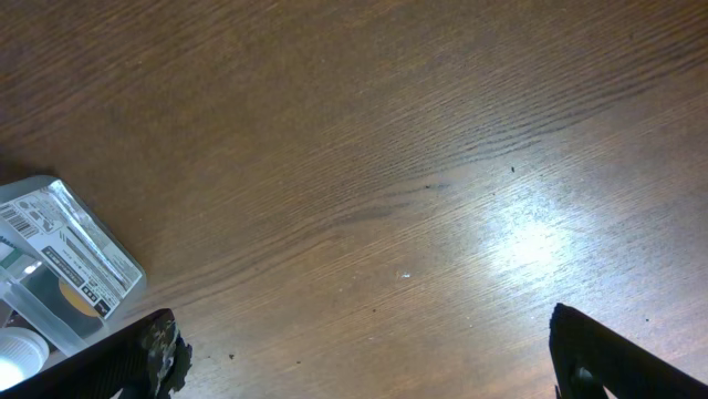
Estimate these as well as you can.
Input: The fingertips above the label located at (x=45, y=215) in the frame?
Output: No
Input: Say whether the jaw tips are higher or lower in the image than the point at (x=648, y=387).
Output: Higher
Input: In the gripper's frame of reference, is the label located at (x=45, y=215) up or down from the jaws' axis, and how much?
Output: 3.4 centimetres down
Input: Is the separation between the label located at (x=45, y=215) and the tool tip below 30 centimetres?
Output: Yes
